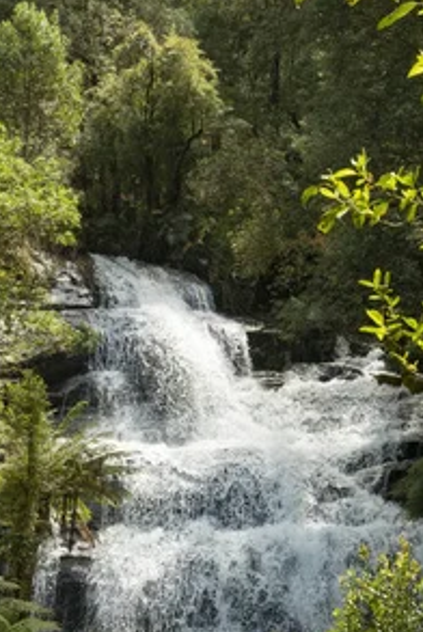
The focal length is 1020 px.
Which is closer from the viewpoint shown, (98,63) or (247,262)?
(247,262)

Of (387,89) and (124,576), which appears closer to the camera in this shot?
(124,576)

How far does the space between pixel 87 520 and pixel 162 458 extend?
198 cm

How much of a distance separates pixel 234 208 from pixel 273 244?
11.1 ft

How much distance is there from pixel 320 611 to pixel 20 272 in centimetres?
515

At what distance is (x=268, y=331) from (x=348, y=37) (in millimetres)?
5837

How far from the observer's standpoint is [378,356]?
17.4m

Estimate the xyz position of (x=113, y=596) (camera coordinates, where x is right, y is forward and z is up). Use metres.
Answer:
(-1.08, 10.94, -3.08)

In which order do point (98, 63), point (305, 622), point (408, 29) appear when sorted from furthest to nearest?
1. point (98, 63)
2. point (408, 29)
3. point (305, 622)

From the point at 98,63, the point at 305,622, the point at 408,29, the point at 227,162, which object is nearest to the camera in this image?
the point at 305,622

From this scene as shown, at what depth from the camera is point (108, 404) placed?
49.4 ft

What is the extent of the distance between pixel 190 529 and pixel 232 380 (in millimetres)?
4628

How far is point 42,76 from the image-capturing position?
56.4 ft

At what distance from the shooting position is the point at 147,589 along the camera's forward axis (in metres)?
11.0

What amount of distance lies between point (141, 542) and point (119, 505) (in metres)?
0.68

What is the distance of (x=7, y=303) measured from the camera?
8.17 metres

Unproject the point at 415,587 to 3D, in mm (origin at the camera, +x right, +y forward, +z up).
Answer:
(755, 3661, -1003)

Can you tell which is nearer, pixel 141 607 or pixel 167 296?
pixel 141 607

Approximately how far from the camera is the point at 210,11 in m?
25.4

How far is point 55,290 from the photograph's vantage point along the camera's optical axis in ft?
54.1

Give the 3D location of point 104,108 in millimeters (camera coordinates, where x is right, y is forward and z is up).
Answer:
(-2097, 20679, 4040)

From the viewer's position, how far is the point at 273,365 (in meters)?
17.3

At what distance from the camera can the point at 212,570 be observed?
441 inches
